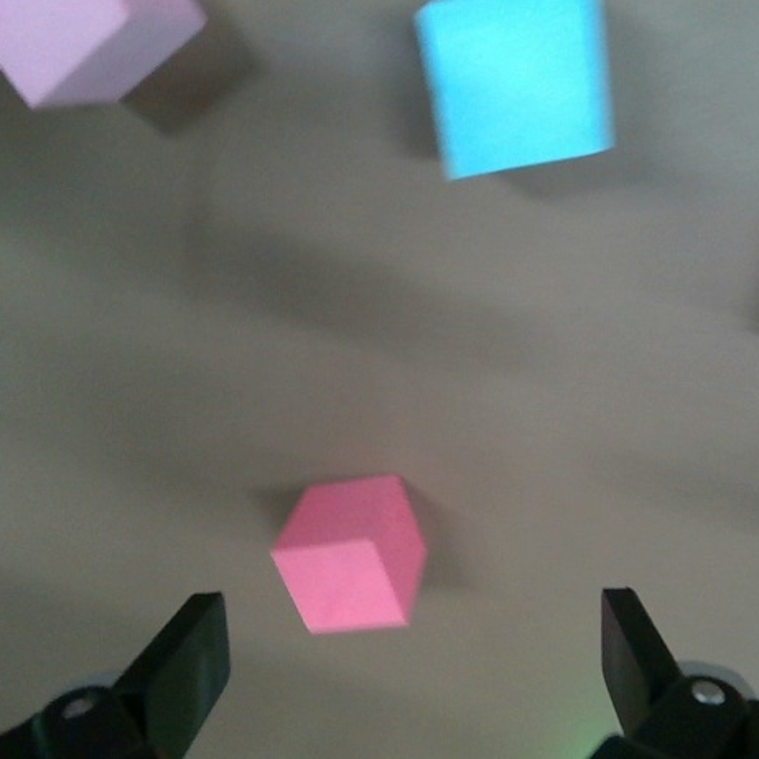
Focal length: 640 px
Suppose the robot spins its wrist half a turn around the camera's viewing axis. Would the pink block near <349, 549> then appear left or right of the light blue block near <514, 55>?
right
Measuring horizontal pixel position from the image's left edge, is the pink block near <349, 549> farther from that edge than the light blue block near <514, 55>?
no
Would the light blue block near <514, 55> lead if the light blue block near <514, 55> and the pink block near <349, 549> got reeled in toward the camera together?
yes
